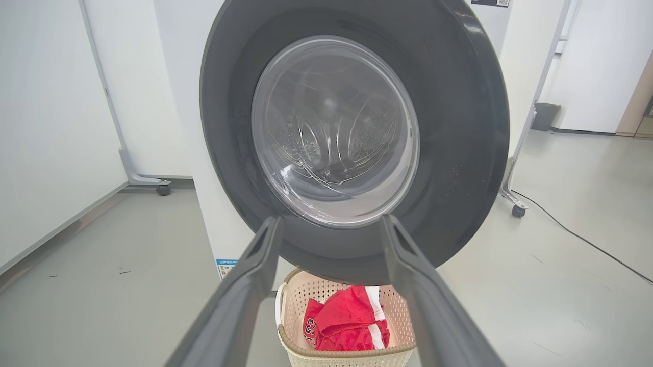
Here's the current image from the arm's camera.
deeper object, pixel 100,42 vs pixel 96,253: Pixel 100,42
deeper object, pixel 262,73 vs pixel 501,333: Pixel 501,333
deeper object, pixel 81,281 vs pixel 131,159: Pixel 131,159
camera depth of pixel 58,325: 508 mm
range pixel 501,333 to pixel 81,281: 1102 mm
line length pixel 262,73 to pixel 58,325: 701 mm
